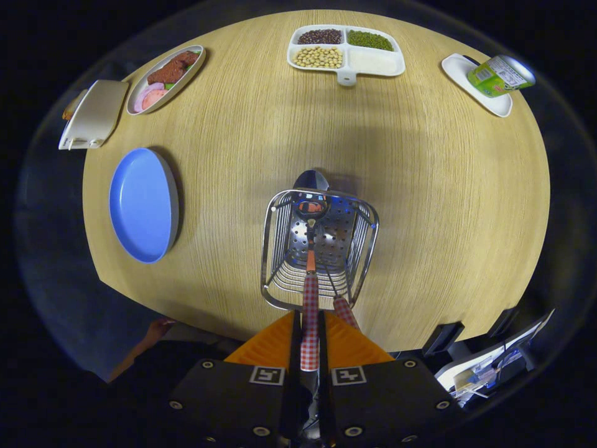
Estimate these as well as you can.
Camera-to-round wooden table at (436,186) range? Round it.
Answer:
20 centimeters
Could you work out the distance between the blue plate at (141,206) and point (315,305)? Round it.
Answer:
34 centimeters
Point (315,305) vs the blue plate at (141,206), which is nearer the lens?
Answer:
point (315,305)
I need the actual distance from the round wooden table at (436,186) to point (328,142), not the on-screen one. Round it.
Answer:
14 centimeters
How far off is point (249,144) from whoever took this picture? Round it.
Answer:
23 centimeters
